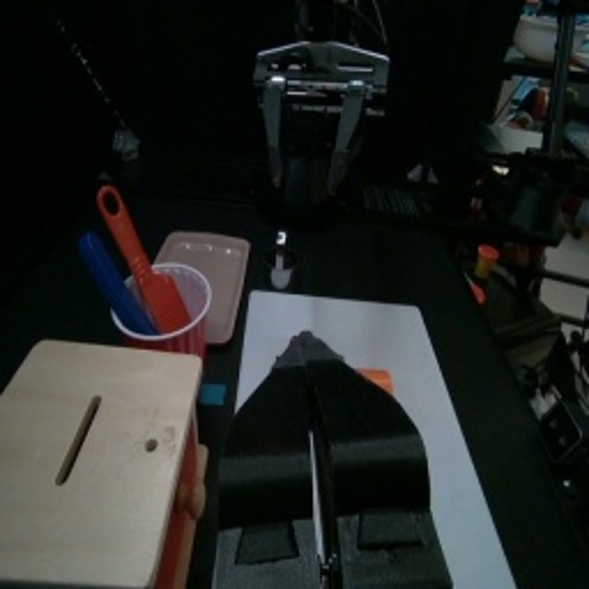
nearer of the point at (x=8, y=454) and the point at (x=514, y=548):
the point at (x=8, y=454)
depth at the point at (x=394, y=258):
66 cm
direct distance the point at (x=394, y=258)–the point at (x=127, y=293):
46 cm
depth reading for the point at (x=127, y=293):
36 cm
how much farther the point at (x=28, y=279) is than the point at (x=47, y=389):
26 cm
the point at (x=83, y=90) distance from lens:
71 cm
